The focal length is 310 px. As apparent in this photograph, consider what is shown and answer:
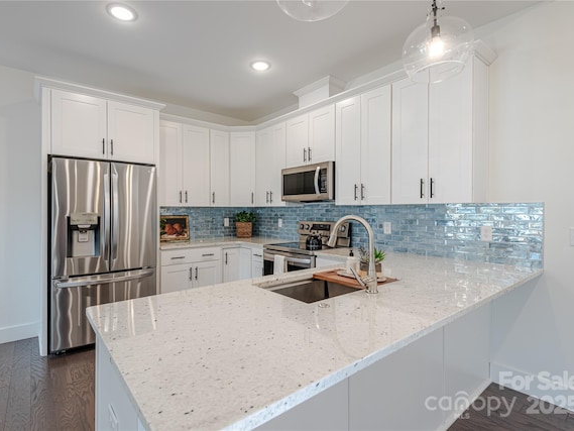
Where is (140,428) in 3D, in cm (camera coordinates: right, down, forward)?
(-39, 57, 81)

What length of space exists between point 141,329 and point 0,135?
3.21 meters

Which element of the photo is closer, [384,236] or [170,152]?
[384,236]

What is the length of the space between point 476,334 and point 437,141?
4.62 ft

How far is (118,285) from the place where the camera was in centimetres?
293

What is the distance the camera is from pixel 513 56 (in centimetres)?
224

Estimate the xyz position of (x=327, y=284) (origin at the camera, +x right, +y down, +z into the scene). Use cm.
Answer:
(23, 39, 177)

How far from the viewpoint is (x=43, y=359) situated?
2605 mm

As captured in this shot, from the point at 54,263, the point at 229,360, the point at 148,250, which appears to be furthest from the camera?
the point at 148,250

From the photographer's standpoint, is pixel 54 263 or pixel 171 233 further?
pixel 171 233

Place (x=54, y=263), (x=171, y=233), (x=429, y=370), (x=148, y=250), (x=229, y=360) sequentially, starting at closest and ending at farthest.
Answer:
(x=229, y=360) → (x=429, y=370) → (x=54, y=263) → (x=148, y=250) → (x=171, y=233)

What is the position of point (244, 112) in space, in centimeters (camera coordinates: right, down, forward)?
(-60, -146, 435)

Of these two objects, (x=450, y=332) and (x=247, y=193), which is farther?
(x=247, y=193)

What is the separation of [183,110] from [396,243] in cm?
316

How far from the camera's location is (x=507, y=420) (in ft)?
6.33

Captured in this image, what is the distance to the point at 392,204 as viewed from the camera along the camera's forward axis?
2.69 metres

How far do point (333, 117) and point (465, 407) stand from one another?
256 centimetres

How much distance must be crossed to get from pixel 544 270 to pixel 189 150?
3.59 metres

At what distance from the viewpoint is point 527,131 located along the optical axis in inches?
85.9

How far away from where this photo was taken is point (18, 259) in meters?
3.03

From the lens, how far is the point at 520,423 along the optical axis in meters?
1.90

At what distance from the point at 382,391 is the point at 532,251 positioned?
157 centimetres

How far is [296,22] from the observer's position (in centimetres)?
227
